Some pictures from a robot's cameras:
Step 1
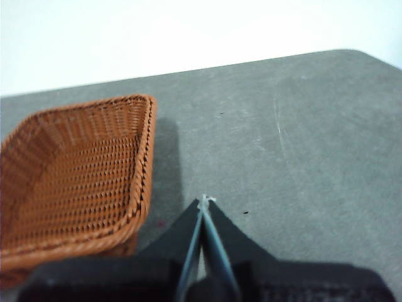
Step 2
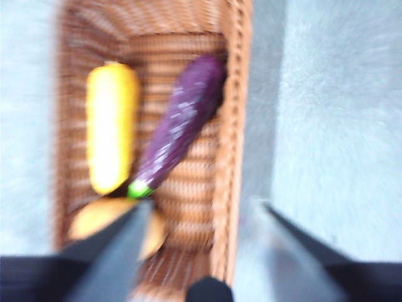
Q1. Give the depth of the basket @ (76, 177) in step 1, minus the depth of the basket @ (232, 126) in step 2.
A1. 5.1 inches.

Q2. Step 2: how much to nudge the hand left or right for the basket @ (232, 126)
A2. 0.9 inches to the right.

